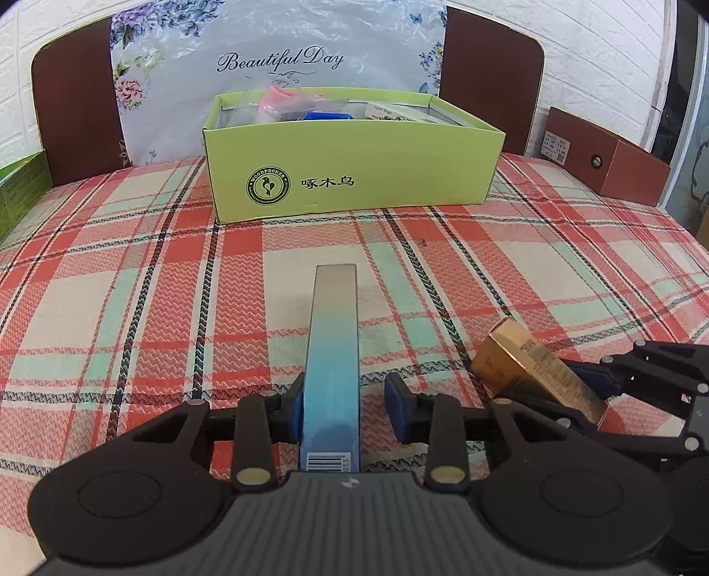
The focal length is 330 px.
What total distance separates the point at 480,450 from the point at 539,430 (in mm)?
71

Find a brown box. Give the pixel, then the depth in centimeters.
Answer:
[607,160], 37.6 centimeters

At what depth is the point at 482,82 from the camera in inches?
16.22

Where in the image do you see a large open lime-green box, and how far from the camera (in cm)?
[355, 177], 26.5 cm

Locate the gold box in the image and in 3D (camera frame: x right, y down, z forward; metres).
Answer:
(532,372), at (0.088, 0.035, 0.139)

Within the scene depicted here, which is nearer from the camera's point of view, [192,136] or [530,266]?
[530,266]

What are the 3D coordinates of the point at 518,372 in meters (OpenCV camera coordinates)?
(0.083, 0.036, 0.145)

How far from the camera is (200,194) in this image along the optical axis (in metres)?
0.299

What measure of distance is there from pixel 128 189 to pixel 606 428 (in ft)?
1.642

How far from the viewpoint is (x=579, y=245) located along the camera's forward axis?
0.298 meters

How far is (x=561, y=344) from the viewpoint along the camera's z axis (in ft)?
0.633

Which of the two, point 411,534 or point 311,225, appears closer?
point 411,534

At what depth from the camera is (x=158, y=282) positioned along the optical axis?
0.209m

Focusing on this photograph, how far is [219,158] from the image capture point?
0.714ft

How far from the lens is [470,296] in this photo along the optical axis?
0.220 meters

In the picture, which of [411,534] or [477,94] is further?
[477,94]

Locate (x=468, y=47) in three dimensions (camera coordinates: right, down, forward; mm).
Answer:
(180, -384, 369)

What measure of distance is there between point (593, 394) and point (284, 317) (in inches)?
7.09

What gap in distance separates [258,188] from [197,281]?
8.9cm

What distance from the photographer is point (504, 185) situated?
379mm

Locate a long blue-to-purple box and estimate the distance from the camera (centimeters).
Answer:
(335,355), 12.8 centimeters
